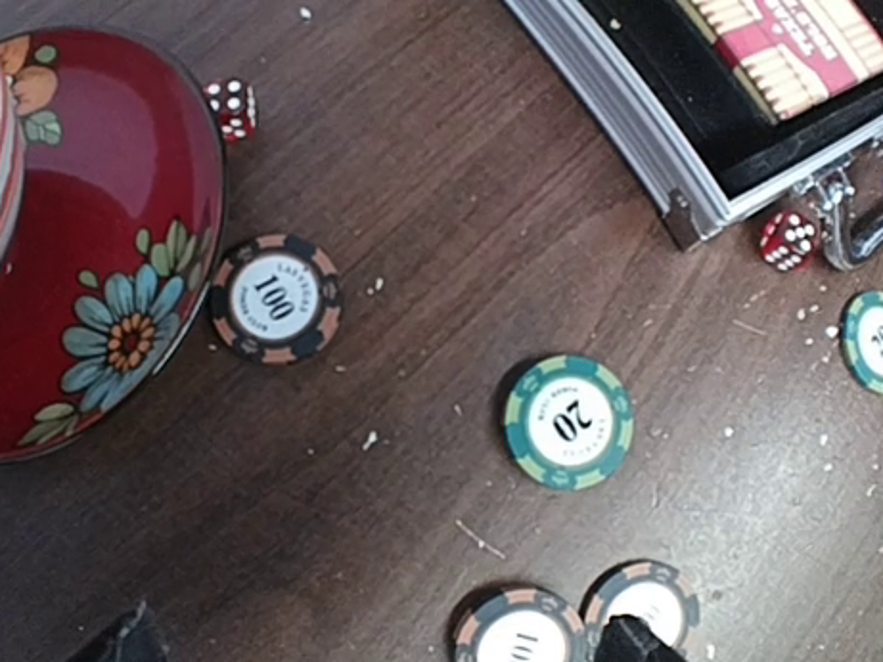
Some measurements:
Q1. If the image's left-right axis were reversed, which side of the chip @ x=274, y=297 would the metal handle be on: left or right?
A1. left

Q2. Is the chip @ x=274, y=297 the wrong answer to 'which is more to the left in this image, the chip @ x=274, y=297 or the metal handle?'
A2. no

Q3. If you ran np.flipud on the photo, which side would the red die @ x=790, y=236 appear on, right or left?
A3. right

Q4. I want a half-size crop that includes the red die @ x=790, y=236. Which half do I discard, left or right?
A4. left

